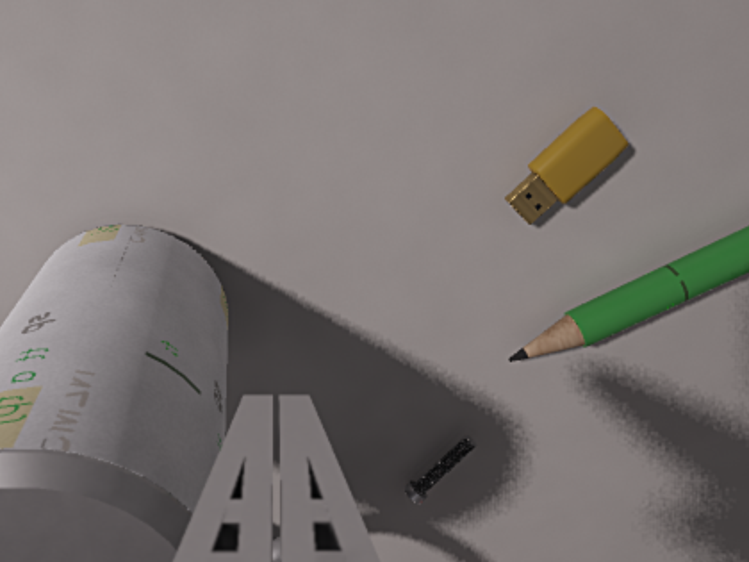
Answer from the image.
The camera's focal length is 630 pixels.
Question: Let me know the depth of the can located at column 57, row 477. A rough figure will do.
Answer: 4 inches

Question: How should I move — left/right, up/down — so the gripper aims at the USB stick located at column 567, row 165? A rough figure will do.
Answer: 4 inches to the right, 0 inches up

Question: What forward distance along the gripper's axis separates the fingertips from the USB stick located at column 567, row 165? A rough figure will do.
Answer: 5 inches

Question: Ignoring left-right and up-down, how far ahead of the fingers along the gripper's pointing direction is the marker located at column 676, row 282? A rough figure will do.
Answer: 5 inches

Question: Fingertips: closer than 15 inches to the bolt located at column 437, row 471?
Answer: yes

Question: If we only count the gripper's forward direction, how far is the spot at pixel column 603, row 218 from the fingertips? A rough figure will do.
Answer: 5 inches

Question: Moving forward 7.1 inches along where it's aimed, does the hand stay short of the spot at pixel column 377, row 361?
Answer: no

